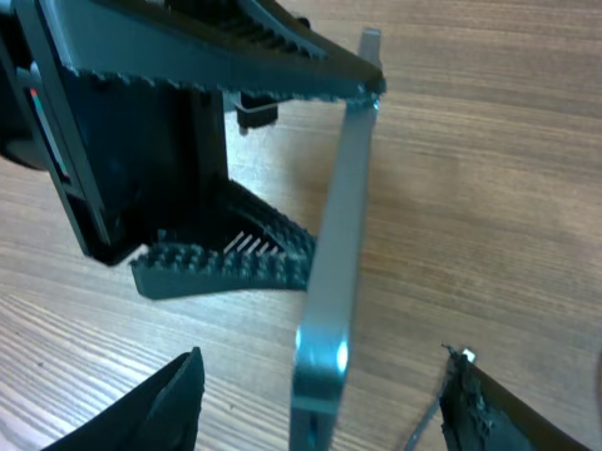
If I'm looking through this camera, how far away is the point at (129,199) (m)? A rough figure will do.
About 0.15 m.
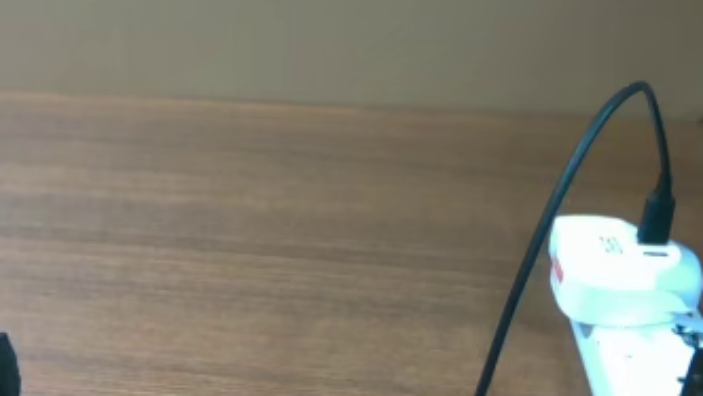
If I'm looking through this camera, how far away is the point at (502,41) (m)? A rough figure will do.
About 0.60 m.
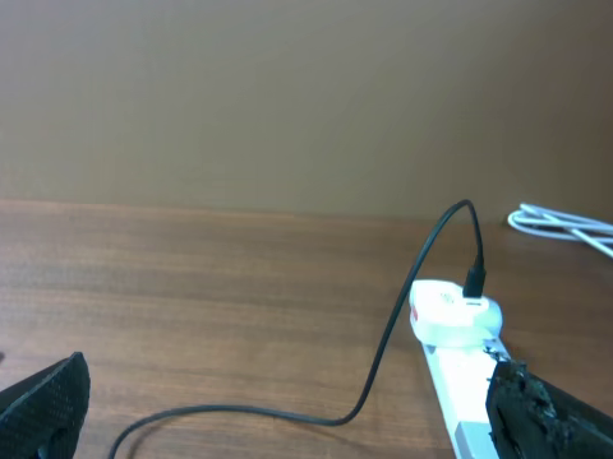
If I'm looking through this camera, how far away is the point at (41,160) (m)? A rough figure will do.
About 0.61 m.
